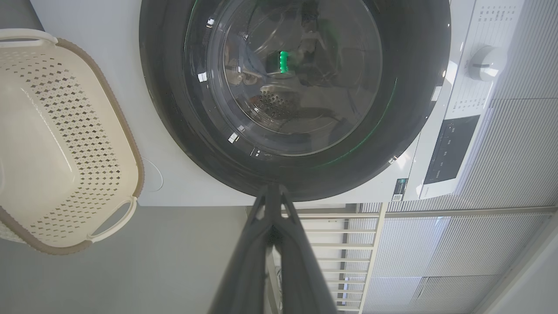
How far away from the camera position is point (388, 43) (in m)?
0.33

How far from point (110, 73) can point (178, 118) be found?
0.16 meters

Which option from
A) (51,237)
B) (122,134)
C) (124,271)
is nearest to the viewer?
(51,237)

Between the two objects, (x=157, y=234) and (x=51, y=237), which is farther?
(x=157, y=234)

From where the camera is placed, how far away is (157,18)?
30.7 centimetres

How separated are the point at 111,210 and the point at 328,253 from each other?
2049 millimetres

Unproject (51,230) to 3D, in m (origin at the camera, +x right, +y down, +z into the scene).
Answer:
(-0.377, 0.100, 0.332)

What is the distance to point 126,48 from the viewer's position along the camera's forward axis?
1.190ft

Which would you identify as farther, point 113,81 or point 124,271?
point 124,271

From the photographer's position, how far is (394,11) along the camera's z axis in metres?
0.30

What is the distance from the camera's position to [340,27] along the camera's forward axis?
0.36 metres

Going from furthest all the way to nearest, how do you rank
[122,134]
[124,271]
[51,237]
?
[124,271] > [122,134] > [51,237]

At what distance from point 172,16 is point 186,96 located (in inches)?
4.64

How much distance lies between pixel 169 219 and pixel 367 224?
66.59 inches

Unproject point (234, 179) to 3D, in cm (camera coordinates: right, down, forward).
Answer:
(-9.2, 2.2, 43.7)

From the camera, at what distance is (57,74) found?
1.115 ft

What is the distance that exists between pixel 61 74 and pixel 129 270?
0.49 metres

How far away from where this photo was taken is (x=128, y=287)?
1.818 ft

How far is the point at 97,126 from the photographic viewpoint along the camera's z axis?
1.308ft

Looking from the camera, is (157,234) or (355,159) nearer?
(355,159)

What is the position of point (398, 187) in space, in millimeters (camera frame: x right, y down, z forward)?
(280, 44, 502)

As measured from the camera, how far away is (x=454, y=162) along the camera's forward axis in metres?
0.48

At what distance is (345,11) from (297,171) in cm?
28.9
